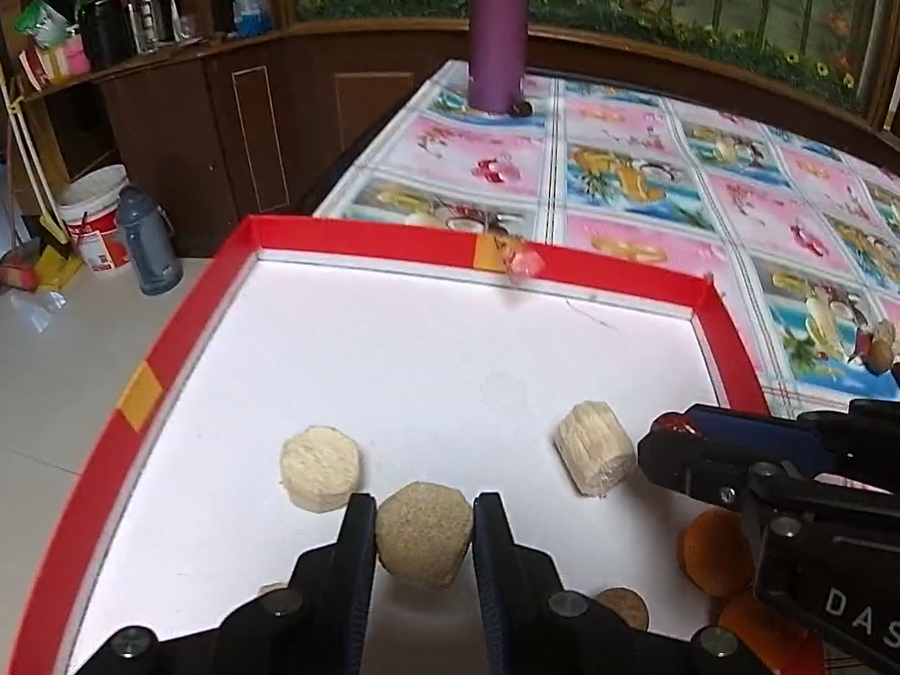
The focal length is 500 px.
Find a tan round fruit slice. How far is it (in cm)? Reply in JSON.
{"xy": [423, 534], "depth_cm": 11.1}
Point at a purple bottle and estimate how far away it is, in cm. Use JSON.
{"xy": [496, 18], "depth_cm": 40.0}
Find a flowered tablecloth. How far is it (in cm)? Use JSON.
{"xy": [670, 173], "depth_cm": 39.5}
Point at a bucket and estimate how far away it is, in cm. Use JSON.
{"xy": [97, 214], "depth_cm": 136.6}
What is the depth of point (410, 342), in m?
0.232
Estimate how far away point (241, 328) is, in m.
0.234
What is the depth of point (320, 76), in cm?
119.7
